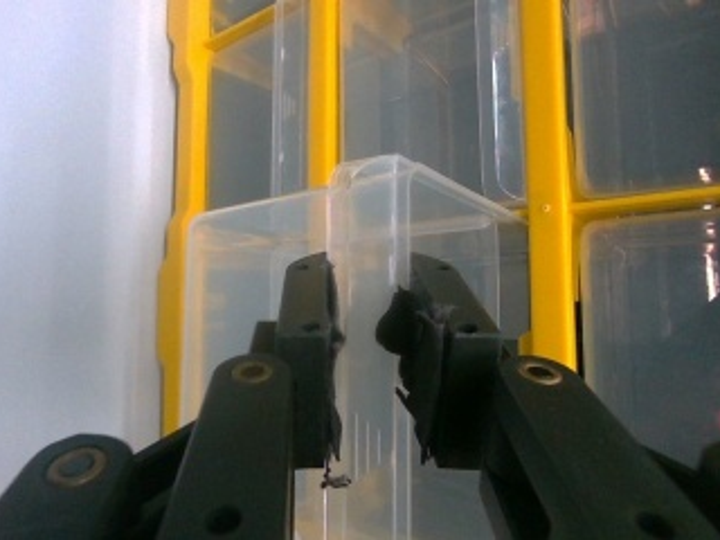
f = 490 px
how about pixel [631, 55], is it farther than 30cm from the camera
no
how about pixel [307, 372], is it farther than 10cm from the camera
no
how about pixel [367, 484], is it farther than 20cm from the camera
no
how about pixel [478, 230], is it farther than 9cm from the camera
yes
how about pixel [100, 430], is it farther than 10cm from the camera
yes
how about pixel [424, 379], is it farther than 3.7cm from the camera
yes
